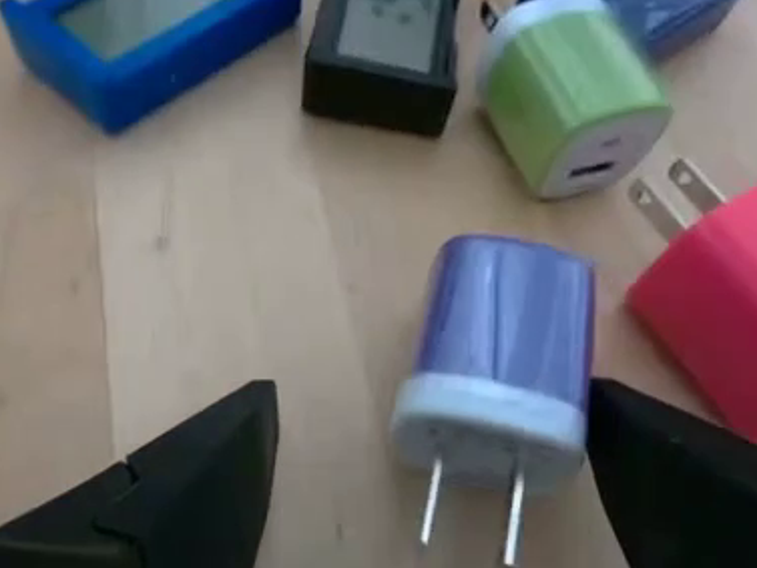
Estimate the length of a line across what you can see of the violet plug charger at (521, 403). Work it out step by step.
Real size ≈ 2.7 cm
Endpoints: (412, 375), (587, 421)
Size in pixels = sqrt((587 - 412)^2 + (421 - 375)^2) = 181 px
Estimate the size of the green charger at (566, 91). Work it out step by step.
Real size ≈ 4.5 cm
Endpoints: (514, 6), (619, 177)
Size in pixels = sqrt((619 - 514)^2 + (177 - 6)^2) = 201 px
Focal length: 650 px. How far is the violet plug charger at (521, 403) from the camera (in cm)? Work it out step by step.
Distance = focal length * real size / size in pixels = 650 * 2.7 / 181 = 9.7 cm
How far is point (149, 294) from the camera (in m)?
0.127
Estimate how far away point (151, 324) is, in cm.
12.4
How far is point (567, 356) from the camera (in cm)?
10.0
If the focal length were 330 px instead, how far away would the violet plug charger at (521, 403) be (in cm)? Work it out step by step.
Distance = focal length * real size / size in pixels = 330 * 2.7 / 181 = 4.9 cm
